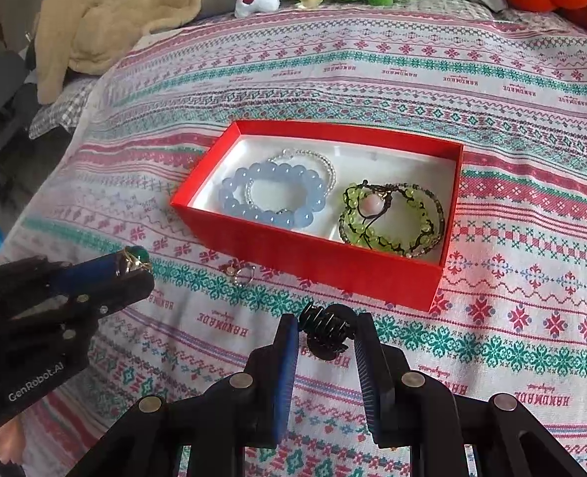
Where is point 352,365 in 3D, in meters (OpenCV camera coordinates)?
(0.033, 0.073, 0.162)

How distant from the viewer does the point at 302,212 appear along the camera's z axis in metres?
0.184

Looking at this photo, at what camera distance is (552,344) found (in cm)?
12.9

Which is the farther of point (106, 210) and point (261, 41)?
point (261, 41)

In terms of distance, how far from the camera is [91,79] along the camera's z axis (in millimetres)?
756

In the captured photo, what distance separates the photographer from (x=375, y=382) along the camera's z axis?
0.241 ft

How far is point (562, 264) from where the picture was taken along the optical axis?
14.9cm

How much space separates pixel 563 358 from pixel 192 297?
0.261m

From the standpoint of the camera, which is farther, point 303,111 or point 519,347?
point 303,111

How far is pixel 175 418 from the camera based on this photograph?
0.066 meters

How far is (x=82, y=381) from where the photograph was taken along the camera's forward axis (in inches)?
7.35

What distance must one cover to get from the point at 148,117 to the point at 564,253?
0.493 m

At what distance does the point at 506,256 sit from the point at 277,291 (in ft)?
0.511

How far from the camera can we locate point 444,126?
0.239 meters

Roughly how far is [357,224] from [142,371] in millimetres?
187

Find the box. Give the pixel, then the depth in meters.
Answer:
[312,259], 0.172 meters

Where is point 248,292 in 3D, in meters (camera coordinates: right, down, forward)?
(-0.032, 0.037, 0.209)

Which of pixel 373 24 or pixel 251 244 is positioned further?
pixel 373 24
